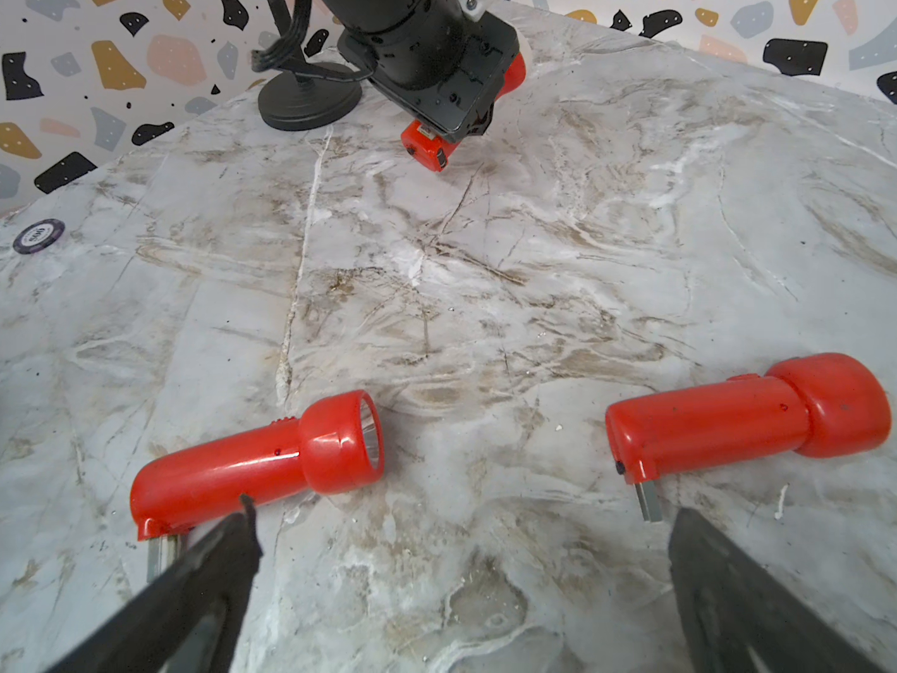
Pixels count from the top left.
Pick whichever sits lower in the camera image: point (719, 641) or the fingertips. In the camera image, point (719, 641) appears lower than the fingertips.
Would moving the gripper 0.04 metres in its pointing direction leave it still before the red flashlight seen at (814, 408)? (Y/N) Y
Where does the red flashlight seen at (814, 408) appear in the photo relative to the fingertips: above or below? In the photo, the red flashlight seen at (814, 408) is above the fingertips.
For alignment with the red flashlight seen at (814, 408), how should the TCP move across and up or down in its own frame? You'd move 163 millimetres right and 46 millimetres down.
